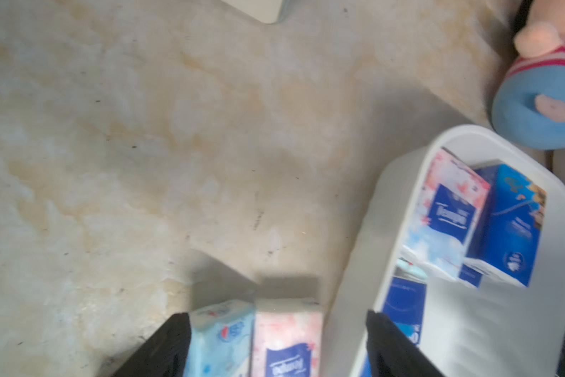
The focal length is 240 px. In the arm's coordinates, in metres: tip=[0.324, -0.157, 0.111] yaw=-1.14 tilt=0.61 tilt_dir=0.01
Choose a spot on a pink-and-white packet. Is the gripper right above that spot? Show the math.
Pink-and-white packet: pixel (287, 326)
Going straight down, the gripper lands at: (250, 267)
Offset right in the picture ≈ 0.023 m
Offset up in the picture ≈ -0.032 m
Picture right, in the arm's axes = (cos(yaw), sin(yaw)) = (cos(-1.14), sin(-1.14)) = (0.418, -0.909)
Picture up, in the arm's axes = (-sin(yaw), cos(yaw)) = (0.909, 0.418)
Move = offset right × picture right + offset up × picture up = 0.023 × (0.418, -0.909) + (-0.032) × (0.909, 0.418) = (-0.019, -0.034) m
New position = tip + move = (0.324, -0.157) + (-0.019, -0.034) = (0.305, -0.191) m
Length of the move = √((-0.019)² + (-0.034)²) = 0.039 m
Lined up (within 0.02 m)? 0.039 ≥ 0.02, so no
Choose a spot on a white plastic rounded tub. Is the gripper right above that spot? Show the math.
White plastic rounded tub: pixel (494, 329)
Going straight down, the gripper lands at: (250, 267)
Offset right in the picture ≈ 0.193 m
Offset up in the picture ≈ -0.049 m
Picture right, in the arm's axes = (cos(yaw), sin(yaw)) = (cos(-1.14), sin(-1.14)) = (0.418, -0.909)
Picture up, in the arm's axes = (-sin(yaw), cos(yaw)) = (0.909, 0.418)
Move = offset right × picture right + offset up × picture up = 0.193 × (0.418, -0.909) + (-0.049) × (0.909, 0.418) = (0.036, -0.196) m
New position = tip + move = (0.324, -0.157) + (0.036, -0.196) = (0.360, -0.353) m
Length of the move = √(0.036² + (-0.196)²) = 0.199 m
Lined up (within 0.02 m)? 0.199 ≥ 0.02, so no
